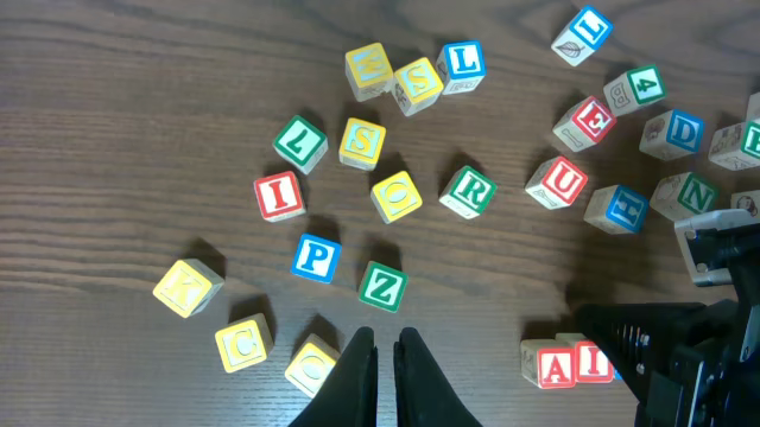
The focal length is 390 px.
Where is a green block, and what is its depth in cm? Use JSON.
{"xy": [384, 282], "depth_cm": 28.3}
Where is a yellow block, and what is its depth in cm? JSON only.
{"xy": [315, 359], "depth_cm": 27.3}
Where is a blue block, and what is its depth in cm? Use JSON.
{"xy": [317, 254], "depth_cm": 28.0}
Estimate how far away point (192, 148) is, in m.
0.31
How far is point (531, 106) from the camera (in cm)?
34.1
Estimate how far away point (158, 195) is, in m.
0.30
